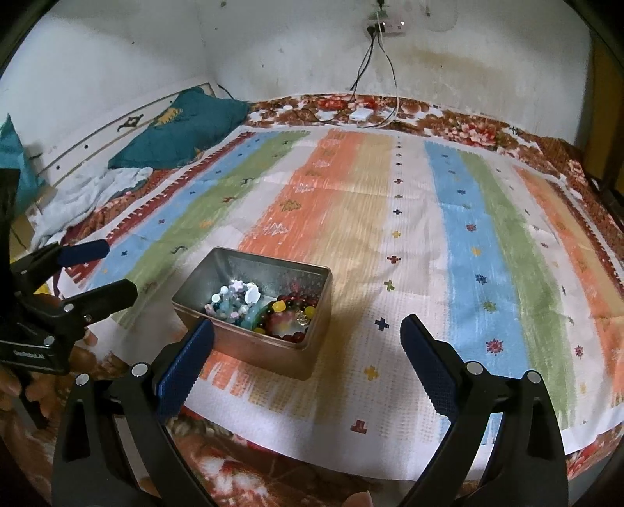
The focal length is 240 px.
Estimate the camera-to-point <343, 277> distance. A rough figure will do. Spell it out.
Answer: Three hundred four millimetres.
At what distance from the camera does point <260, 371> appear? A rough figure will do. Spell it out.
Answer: Two hundred seventeen millimetres.
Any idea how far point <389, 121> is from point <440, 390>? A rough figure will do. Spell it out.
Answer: Nine hundred forty-two millimetres.
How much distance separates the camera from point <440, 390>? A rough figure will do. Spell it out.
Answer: Sixty-eight millimetres.
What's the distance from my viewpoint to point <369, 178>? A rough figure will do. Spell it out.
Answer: Four hundred ninety-two millimetres.
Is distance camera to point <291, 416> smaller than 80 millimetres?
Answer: No.
